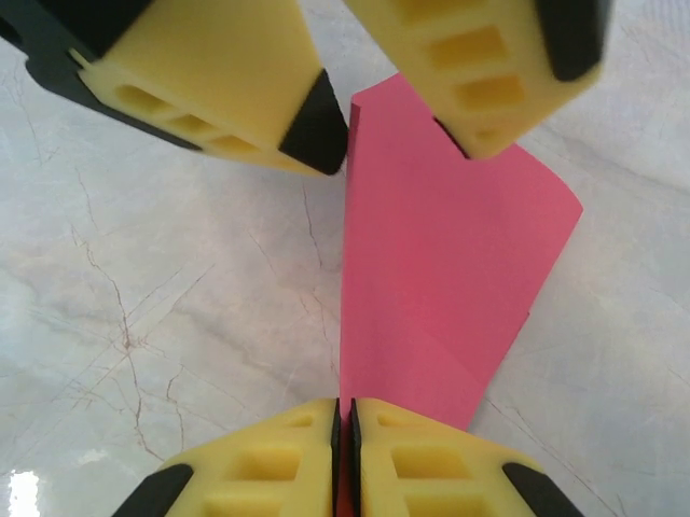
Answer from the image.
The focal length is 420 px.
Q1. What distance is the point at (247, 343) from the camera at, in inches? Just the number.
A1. 5

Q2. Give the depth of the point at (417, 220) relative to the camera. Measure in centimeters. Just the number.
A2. 16

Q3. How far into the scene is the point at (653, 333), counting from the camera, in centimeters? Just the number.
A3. 14

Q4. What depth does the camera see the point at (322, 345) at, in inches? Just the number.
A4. 5

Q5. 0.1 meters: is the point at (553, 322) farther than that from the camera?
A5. Yes.

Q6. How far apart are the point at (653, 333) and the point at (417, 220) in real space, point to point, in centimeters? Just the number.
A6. 9

